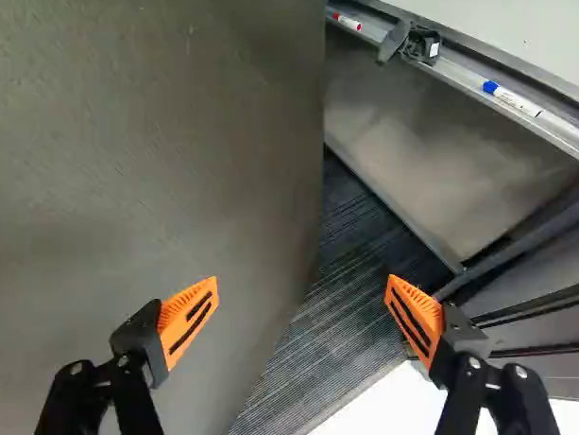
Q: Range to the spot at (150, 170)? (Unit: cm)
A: about 16.7 cm
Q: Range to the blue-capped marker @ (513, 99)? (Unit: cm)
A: about 42.8 cm
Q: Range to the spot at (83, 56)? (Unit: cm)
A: about 11.6 cm
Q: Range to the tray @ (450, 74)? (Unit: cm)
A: about 51.2 cm
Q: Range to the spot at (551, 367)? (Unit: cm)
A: about 28.3 cm
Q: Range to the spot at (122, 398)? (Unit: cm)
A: about 8.6 cm
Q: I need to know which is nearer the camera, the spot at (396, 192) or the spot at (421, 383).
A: the spot at (421, 383)
